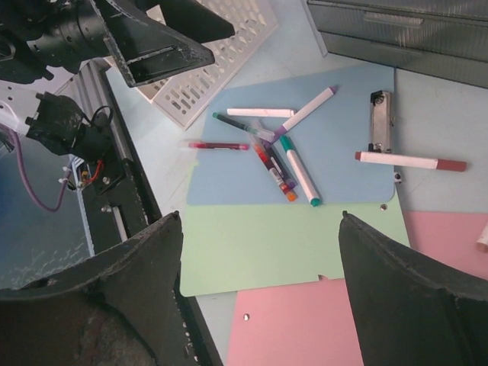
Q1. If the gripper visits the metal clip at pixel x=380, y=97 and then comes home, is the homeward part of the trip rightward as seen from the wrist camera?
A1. No.

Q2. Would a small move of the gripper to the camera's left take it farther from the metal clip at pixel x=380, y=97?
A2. Yes.

